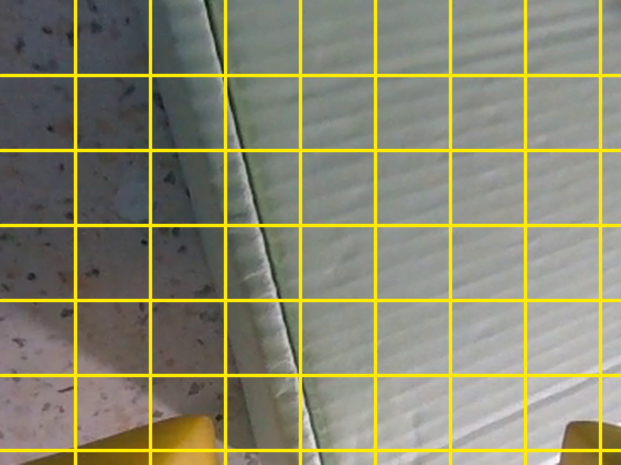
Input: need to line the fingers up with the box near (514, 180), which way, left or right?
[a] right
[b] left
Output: a
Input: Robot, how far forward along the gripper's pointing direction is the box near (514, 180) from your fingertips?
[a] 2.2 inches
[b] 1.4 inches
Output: b
